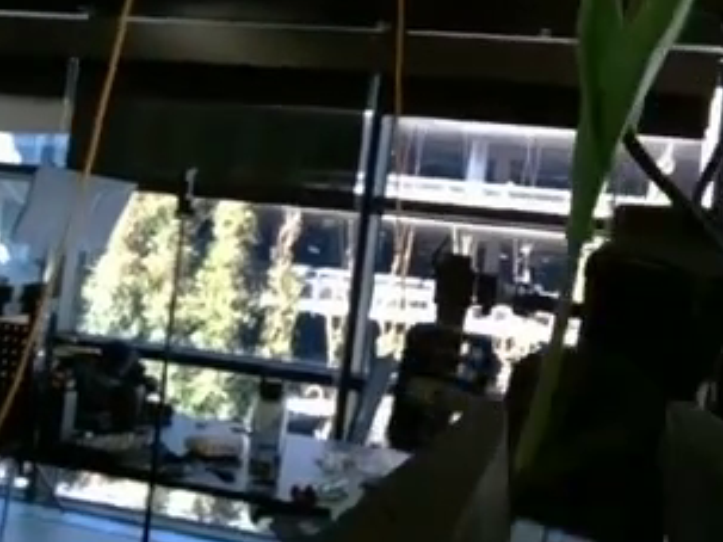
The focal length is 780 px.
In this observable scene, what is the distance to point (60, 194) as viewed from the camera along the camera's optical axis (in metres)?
3.555

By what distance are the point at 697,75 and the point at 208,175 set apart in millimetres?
2208

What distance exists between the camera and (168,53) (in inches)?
147.82

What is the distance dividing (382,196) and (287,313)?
683mm

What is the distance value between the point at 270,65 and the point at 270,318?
3.681 ft

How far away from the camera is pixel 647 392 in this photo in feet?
0.862

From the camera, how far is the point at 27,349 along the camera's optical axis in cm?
222.3

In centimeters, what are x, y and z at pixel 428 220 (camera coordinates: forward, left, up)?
(339.0, -30.1, 21.7)

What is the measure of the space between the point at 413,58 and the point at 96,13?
4.952ft

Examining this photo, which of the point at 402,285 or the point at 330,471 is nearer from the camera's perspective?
the point at 330,471

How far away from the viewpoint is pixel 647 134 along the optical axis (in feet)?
9.876

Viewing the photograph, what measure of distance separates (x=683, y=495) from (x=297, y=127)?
3598mm

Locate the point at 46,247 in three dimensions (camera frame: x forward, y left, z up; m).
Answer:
(3.527, 1.274, 0.095)

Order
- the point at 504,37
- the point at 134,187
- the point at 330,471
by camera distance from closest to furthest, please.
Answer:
the point at 330,471 < the point at 504,37 < the point at 134,187

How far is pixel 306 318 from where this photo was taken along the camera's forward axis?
3573 millimetres

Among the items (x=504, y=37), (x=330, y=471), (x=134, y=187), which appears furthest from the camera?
(x=134, y=187)

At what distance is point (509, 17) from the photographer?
10.474ft

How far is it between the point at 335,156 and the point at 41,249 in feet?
4.148

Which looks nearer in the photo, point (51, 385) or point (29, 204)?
point (51, 385)

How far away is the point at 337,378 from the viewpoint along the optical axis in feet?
11.453

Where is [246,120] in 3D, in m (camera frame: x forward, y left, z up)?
(3.696, 0.494, 0.679)

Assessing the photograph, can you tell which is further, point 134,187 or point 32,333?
point 134,187

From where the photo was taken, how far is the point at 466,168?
131.64 inches
